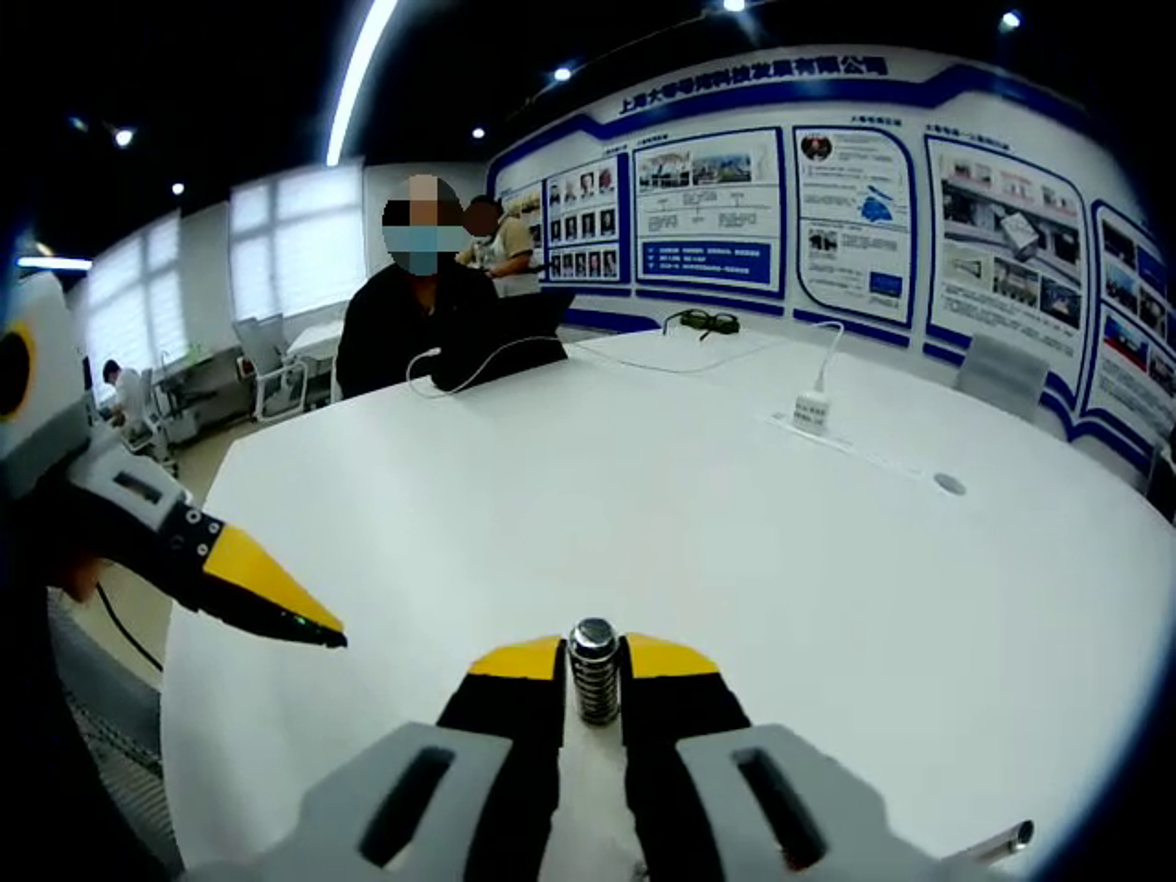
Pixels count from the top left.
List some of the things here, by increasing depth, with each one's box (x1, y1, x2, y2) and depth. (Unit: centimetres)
- silver metal tube: [568, 617, 619, 726]; 10.1 cm
- white power adapter: [794, 322, 843, 434]; 34.6 cm
- black laptop: [432, 292, 573, 391]; 57.0 cm
- black eyeglasses: [662, 309, 741, 340]; 93.7 cm

